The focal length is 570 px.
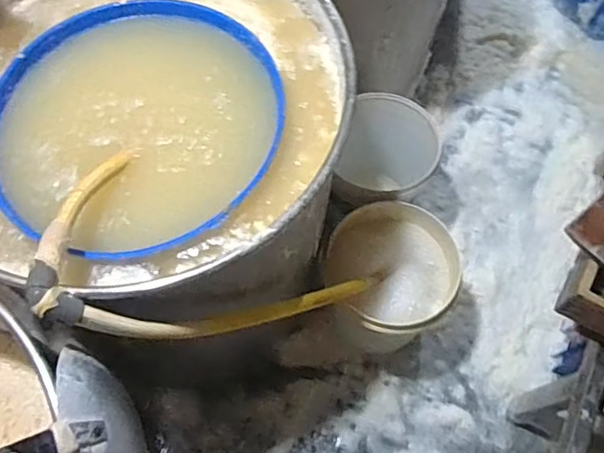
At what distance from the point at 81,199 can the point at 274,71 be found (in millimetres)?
418

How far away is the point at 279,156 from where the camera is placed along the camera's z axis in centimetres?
100.2

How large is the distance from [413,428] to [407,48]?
3.321 ft

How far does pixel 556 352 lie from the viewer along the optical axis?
157.3 cm

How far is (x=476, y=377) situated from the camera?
1558 millimetres

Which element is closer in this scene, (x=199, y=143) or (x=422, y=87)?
(x=199, y=143)

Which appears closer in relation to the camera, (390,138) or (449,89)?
(390,138)

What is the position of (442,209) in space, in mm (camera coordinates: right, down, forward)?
(429, -52, 1798)

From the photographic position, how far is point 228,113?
1.05 meters

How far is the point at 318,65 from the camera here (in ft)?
3.58

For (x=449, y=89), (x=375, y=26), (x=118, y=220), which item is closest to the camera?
(x=118, y=220)

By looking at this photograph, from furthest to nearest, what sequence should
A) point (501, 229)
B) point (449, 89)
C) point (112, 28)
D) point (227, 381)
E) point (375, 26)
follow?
1. point (449, 89)
2. point (501, 229)
3. point (227, 381)
4. point (375, 26)
5. point (112, 28)

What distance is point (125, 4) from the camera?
3.657ft

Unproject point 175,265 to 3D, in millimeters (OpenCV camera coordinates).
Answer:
(-203, 62, 906)

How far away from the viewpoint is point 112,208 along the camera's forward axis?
942 millimetres

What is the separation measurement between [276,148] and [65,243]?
37.9 cm

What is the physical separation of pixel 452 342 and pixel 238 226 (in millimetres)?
919

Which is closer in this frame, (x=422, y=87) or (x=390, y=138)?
(x=390, y=138)

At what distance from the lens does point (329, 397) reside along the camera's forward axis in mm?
1549

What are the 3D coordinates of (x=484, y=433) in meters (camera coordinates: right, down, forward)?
(0.463, 0.528, 1.506)

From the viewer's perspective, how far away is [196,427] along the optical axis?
4.824 feet

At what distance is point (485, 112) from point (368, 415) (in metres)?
1.08

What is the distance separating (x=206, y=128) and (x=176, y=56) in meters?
0.17
